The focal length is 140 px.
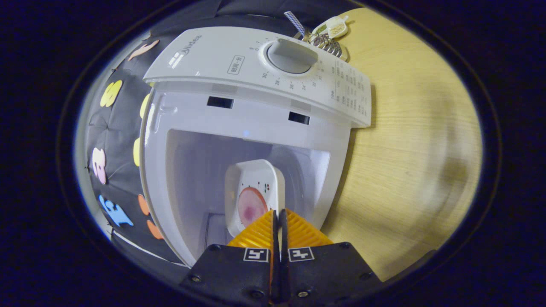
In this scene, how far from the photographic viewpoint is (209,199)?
1.181 ft

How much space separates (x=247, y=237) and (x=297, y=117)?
0.430 ft

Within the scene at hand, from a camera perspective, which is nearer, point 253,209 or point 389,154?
point 389,154

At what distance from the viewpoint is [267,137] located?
126 millimetres

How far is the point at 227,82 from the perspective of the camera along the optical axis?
0.265 feet

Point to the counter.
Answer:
[409, 149]

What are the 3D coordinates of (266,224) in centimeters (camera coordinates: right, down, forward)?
(-0.8, 7.0, 11.0)

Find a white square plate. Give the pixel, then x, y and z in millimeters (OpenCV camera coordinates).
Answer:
(256, 192), at (-26, 55, 178)

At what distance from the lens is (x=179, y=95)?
0.290 ft

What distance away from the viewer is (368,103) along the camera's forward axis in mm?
122

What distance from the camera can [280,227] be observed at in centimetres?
11.5

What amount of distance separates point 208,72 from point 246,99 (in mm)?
44

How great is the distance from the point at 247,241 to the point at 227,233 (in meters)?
0.30

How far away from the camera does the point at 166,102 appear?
3.38 inches

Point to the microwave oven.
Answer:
[239,140]

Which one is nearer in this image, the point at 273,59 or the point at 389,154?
the point at 273,59

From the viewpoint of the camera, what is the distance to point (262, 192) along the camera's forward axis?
0.17 metres

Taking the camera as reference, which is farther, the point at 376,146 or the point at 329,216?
the point at 329,216

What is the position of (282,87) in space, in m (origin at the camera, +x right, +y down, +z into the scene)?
(0.006, -0.060, 0.092)

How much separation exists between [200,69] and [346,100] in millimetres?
133
